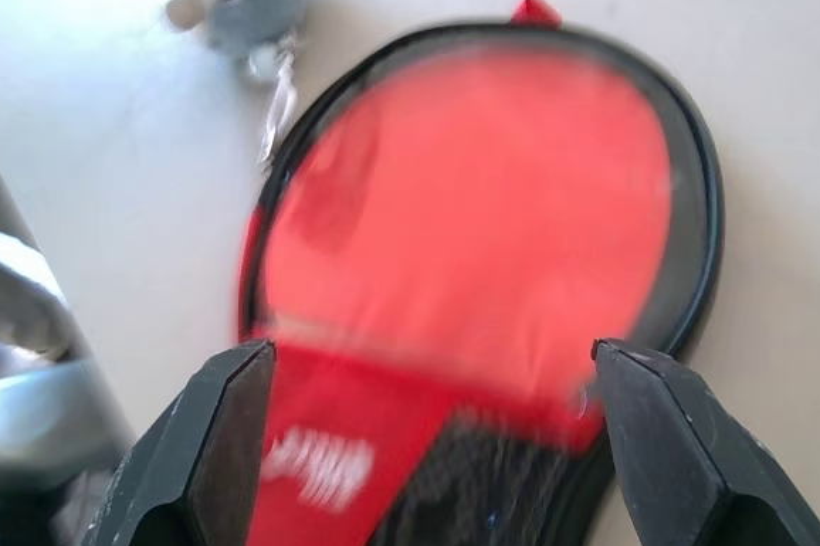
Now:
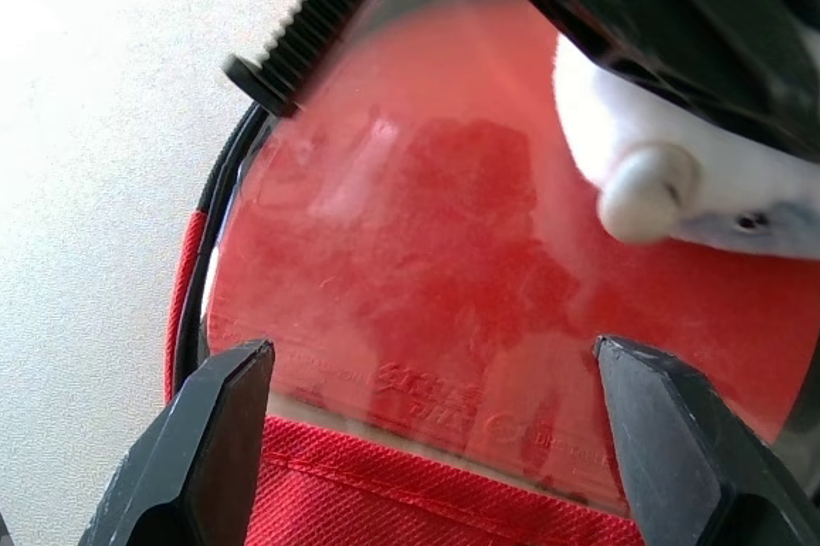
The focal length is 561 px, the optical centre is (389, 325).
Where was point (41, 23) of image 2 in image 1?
[142, 69]
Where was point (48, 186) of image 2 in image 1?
[148, 191]
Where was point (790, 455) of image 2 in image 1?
hidden
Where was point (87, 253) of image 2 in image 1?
[177, 239]
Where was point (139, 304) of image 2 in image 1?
[215, 275]
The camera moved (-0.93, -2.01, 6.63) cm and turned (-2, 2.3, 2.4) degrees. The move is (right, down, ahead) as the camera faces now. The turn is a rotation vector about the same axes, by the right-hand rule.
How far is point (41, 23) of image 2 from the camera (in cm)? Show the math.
In image 1: (142, 69)
Lens distortion: small
Corrected for the turn = (142, 69) rotated by (2, -2.3, -2.4) degrees = (99, 51)
Shift in x = 99 - 41 = 58 px
Pixels from centre = 99 - 389 = -290 px
Depth = (focal length · move right - pixels from centre · move ahead) / shift = (561 · (-0.93) - (-290) · 6.63) / 58 = (-521.73 - (-1922.7)) / 58 = 1400.97 / 58 = 24.2 cm
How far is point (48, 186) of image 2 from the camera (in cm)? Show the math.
In image 1: (148, 191)
Lens distortion: small
Corrected for the turn = (148, 191) rotated by (2, -2.3, -2.4) degrees = (113, 178)
Shift in x = 113 - 48 = 65 px
Pixels from centre = 113 - 389 = -276 px
Depth = (focal length · move right - pixels from centre · move ahead) / shift = (561 · (-0.93) - (-276) · 6.63) / 65 = (-521.73 - (-1829.88)) / 65 = 1308.15 / 65 = 20.1 cm
